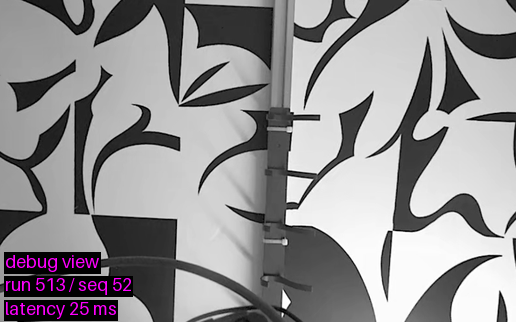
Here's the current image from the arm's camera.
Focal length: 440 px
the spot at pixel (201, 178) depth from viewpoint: 68.4 cm
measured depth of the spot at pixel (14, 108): 66.2 cm
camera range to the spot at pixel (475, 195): 70.4 cm
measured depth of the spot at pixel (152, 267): 68.5 cm
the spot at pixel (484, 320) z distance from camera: 70.9 cm
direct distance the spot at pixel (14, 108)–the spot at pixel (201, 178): 31.3 cm
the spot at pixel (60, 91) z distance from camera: 66.6 cm
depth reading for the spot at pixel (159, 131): 67.7 cm
